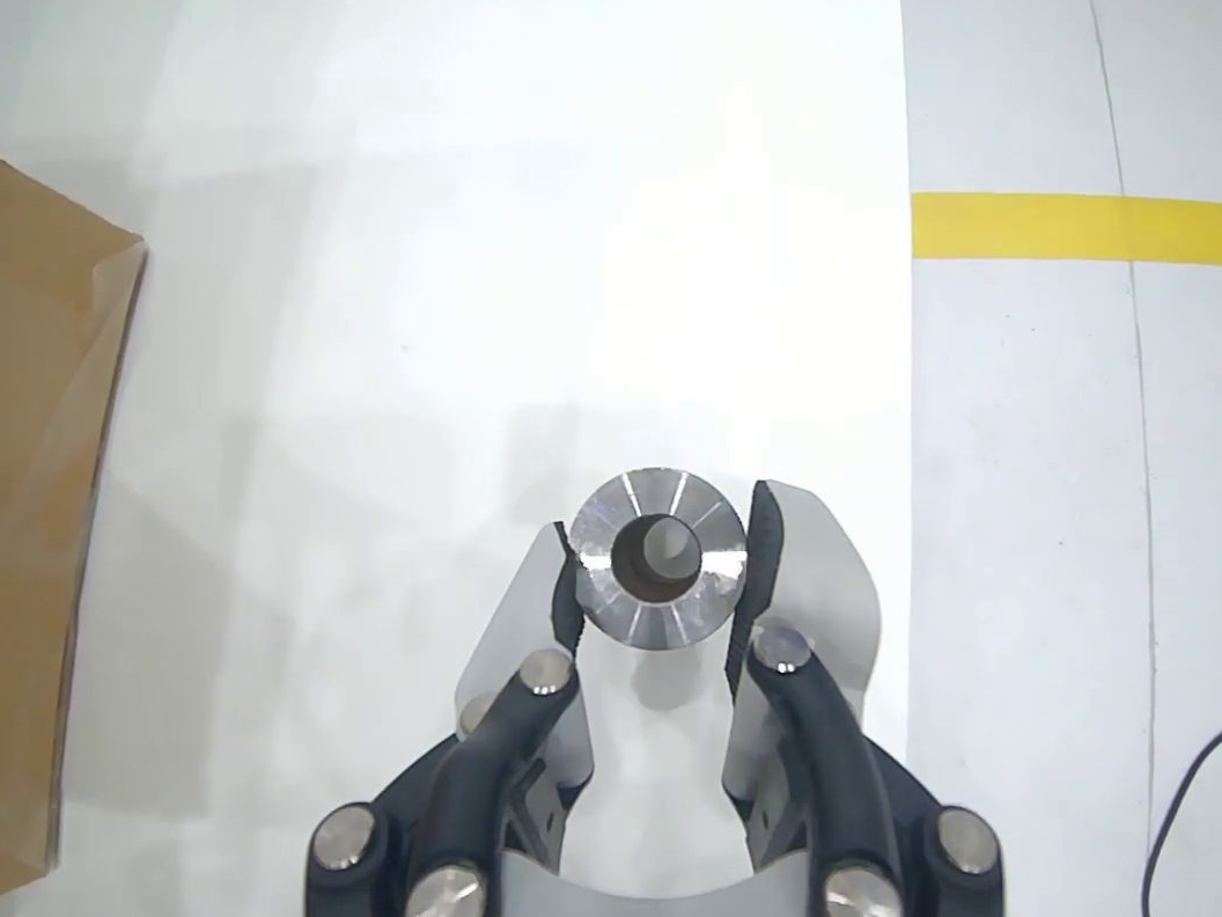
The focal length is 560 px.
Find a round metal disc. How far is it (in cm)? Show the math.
Location: (657, 543)
Edges: (645, 469), (674, 647)
Size in pixels = sqrt((674 - 645)^2 + (647 - 469)^2) = 180 px
Physical size: about 3.5 cm
Depth = focal length * physical size / size in pixels = 560 * 3.5 / 180 = 10.9 cm
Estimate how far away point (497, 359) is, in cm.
17.6
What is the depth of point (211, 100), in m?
0.18
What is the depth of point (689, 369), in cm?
17.3
